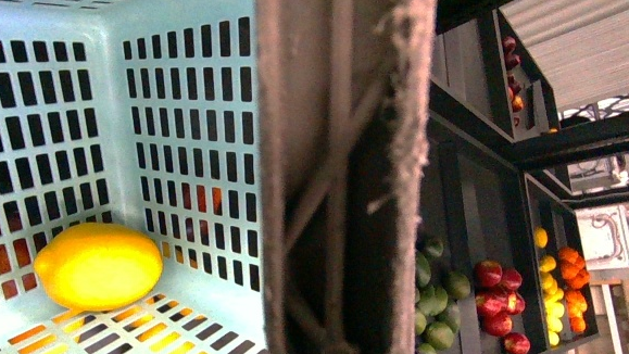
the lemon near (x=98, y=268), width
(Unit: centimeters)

6.0 cm

